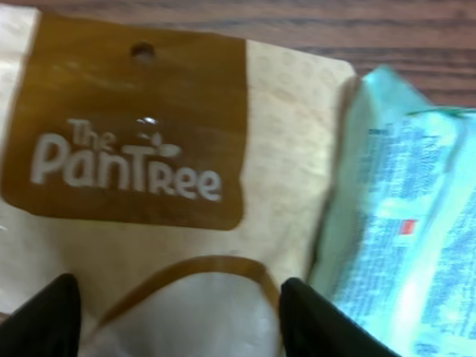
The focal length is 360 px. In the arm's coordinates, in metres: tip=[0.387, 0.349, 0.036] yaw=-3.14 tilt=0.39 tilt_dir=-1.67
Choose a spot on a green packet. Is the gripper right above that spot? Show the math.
Green packet: at (427, 271)
Going straight down, the gripper lands at: (188, 281)
Error right in the picture ≈ 0.076 m
Error up in the picture ≈ 0.001 m
Picture right, in the arm's axes = (cos(yaw), sin(yaw)) = (cos(-3.14), sin(-3.14)) = (-1.000, -0.002)
Picture up, in the arm's axes = (-sin(yaw), cos(yaw)) = (0.002, -1.000)
Move = error right × picture right + error up × picture up = 0.076 × (-1.000, -0.002) + 0.001 × (0.002, -1.000) = (-0.076, -0.001) m
Target = tip + move = (0.387, 0.349) + (-0.076, -0.001) = (0.311, 0.348) m
Length of the move = √((-0.076)² + (-0.001)²) = 0.076 m
Lined up (within 0.02 m)? 0.076 ≥ 0.02, so no
